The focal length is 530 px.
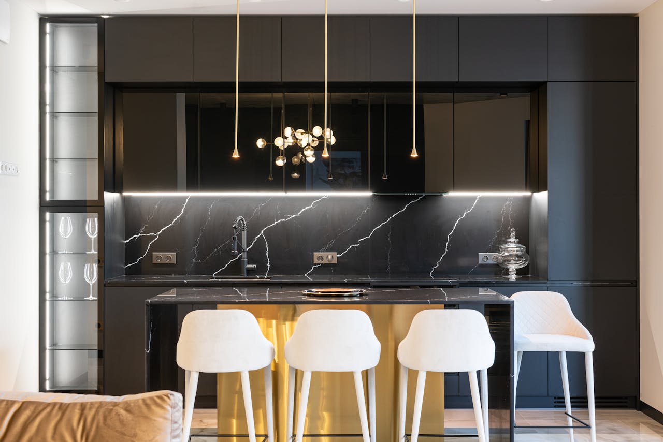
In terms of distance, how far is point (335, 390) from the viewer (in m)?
2.92

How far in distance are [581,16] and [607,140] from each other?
939 mm

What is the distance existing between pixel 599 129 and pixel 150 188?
3396mm

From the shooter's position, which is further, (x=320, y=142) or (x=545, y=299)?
(x=320, y=142)

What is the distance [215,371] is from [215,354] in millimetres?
79

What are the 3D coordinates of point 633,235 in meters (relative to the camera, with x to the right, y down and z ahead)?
(2.20, 0.10, 3.88)

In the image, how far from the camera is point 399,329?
9.64 feet

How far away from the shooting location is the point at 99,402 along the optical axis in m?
1.43

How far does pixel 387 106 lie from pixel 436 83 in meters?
0.41

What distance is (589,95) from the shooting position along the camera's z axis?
394 cm

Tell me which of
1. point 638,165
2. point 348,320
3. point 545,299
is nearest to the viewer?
point 348,320

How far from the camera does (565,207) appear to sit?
3.93 metres

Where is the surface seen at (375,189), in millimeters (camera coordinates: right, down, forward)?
(340, -243, 4129)

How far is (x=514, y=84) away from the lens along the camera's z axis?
4.06 m

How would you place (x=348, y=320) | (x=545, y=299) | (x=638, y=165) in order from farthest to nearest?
(x=638, y=165) > (x=545, y=299) > (x=348, y=320)

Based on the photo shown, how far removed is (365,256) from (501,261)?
1.08 metres

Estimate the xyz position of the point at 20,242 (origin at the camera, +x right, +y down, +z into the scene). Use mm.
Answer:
(-2128, 147, 3645)

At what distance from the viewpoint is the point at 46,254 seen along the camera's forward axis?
3.89 meters

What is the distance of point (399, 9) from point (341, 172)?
126 centimetres

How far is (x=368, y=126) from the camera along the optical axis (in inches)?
162

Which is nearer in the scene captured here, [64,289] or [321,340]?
[321,340]

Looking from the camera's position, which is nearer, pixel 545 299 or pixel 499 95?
pixel 545 299

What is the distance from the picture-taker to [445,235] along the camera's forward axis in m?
4.44
